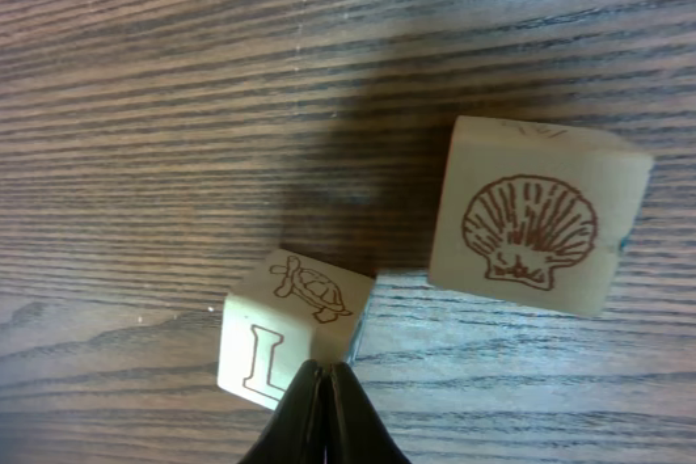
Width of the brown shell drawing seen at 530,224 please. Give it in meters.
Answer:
0.02 m
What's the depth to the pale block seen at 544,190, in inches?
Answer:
3 in
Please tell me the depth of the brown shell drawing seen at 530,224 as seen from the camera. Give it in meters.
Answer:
0.07 m
